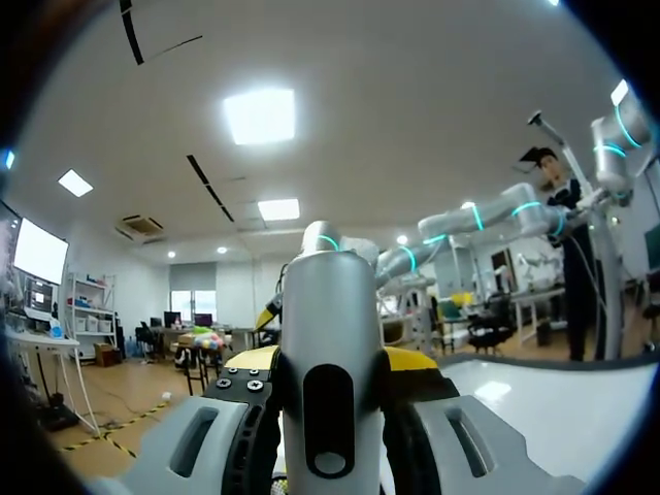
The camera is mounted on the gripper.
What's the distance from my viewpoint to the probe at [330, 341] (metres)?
Roughly 0.080 m from the viewpoint.
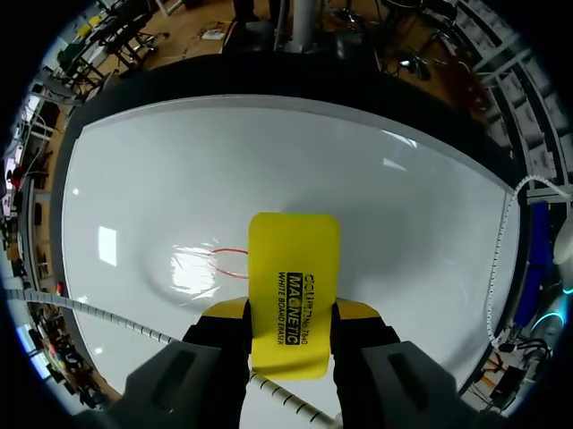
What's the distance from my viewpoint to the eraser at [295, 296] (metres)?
Roughly 0.087 m from the viewpoint.
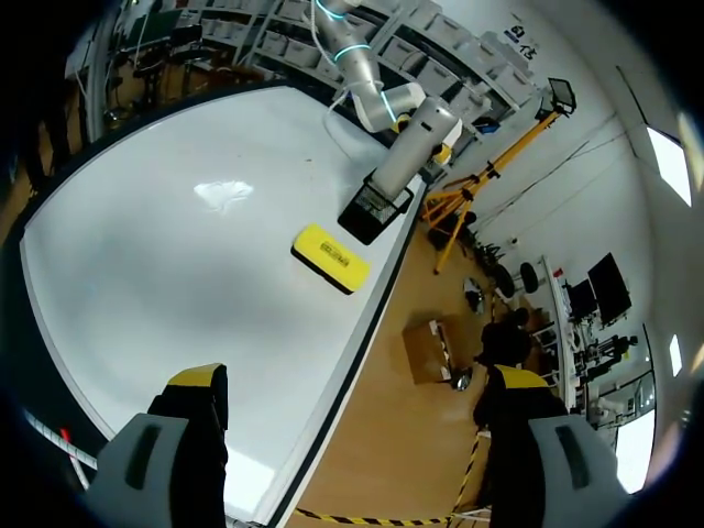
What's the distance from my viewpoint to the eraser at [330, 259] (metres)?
Roughly 0.314 m from the viewpoint.
